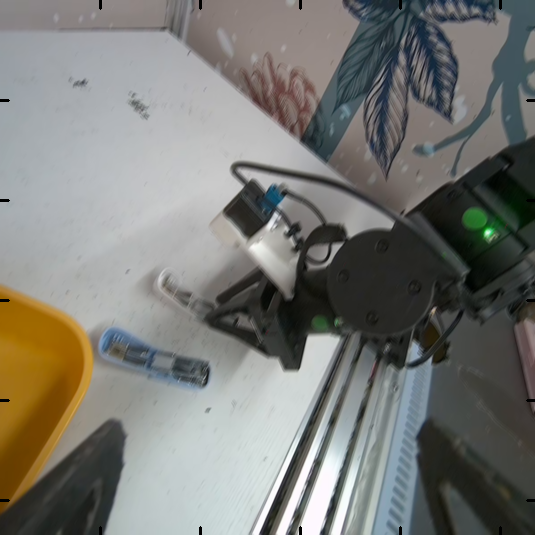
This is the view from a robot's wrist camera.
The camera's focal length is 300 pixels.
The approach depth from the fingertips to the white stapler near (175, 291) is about 23.4 centimetres.
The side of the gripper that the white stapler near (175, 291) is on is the left.
